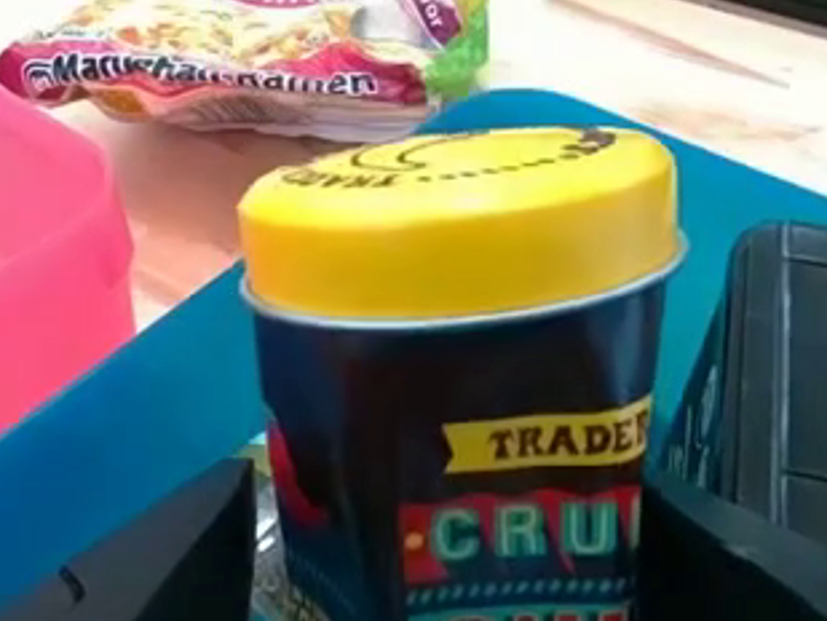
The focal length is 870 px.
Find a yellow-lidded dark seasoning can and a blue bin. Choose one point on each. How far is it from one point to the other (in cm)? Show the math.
Yellow-lidded dark seasoning can: at (458, 255), depth ≈ 7.0 cm
Blue bin: at (161, 413), depth ≈ 15.7 cm
Difference in the image plane ≈ 4.7 cm
Depth difference = 15.7 − 7.0 = 8.7 cm
Total distance = √(difference in the image plane² + depth difference²) = √(4.7² + 8.7²) = 9.9 cm
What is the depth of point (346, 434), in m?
0.078
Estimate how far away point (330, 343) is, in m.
0.075
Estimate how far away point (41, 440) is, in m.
0.147
